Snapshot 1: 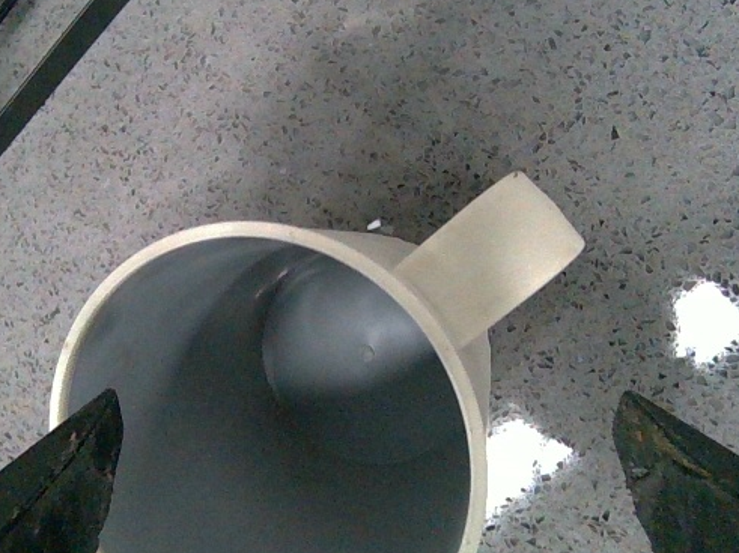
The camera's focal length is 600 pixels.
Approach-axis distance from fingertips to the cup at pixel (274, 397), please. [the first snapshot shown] about 7.9 centimeters
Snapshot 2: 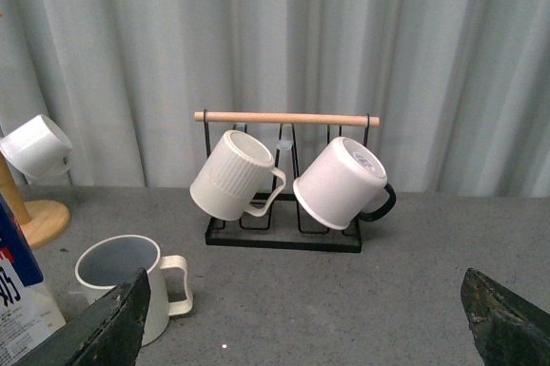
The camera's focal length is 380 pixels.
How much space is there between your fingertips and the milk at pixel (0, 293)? about 31.6 centimeters
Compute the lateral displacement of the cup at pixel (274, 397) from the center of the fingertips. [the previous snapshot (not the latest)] 1.8 centimeters left
